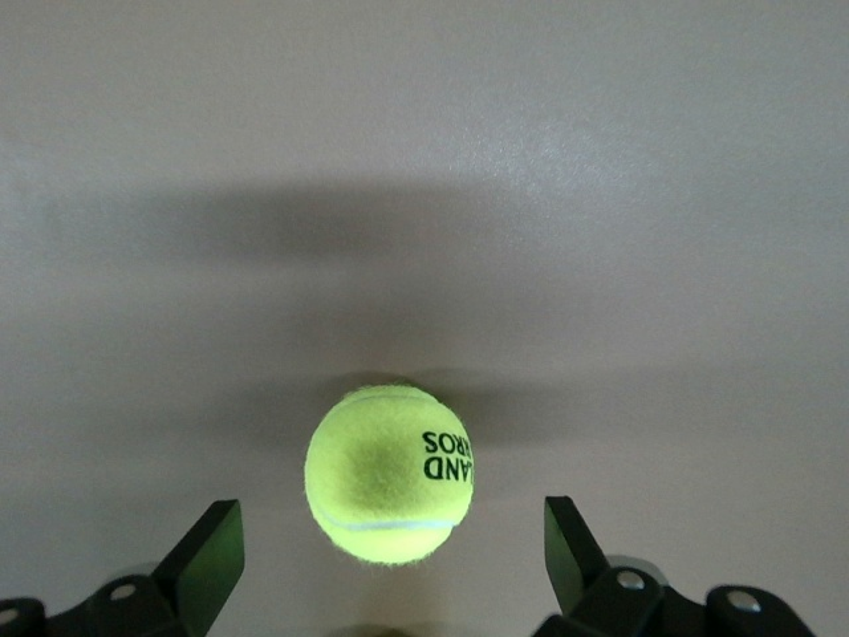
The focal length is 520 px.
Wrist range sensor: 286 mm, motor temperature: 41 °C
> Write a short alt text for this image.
A yellow-green tennis ball on a plain grey surface, with two black gripper fingers at the bottom of the view.
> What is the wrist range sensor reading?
The wrist range sensor reads 286 mm.
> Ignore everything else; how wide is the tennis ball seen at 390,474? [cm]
I'd say 6.6 centimeters.
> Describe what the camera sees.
A bright yellow-green tennis ball with black lettering sits on a plain grey surface. Two black gripper fingers reach in from the bottom corners, one on each side. Soft shadows fall across the surface behind the ball.
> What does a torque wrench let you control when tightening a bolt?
How much turning force is applied
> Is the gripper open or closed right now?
The gripper is open, with a wide gap between its two fingers.
